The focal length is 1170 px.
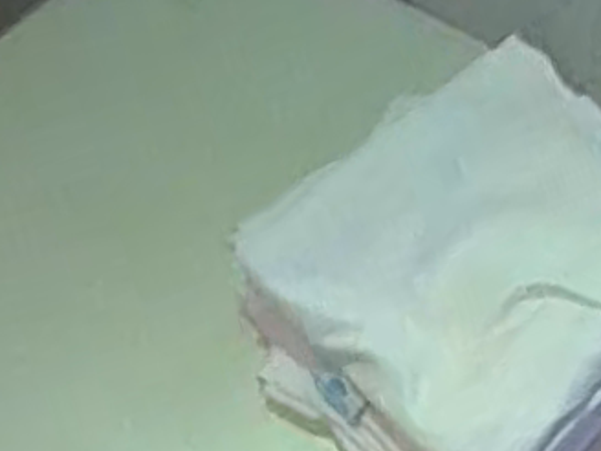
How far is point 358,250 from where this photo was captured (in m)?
0.722

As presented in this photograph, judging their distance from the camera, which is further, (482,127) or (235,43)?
(235,43)

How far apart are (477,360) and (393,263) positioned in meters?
0.079

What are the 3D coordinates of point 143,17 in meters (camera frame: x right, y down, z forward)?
(-0.120, -0.161, 0.929)

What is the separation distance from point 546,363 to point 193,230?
0.397 meters

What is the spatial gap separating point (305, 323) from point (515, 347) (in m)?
0.127

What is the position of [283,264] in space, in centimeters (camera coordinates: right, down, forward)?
(-1.0, 2.4, 71.8)

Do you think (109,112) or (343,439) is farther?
(109,112)

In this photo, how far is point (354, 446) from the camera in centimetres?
72.4

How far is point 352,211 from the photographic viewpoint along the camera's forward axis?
73.0 centimetres

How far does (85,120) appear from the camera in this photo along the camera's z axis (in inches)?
37.12

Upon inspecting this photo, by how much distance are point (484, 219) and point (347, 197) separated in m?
0.087

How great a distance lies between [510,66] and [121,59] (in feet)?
1.119

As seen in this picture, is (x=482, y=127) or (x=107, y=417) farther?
(x=107, y=417)

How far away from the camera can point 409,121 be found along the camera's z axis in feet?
2.454

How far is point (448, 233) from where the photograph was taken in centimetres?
71.7

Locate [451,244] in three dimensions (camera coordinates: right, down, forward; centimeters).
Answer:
(9.3, 1.2, 71.4)

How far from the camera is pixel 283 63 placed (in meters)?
0.953

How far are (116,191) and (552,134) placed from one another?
1.296ft

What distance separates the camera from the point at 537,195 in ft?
2.338

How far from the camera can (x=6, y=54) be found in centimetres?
91.7
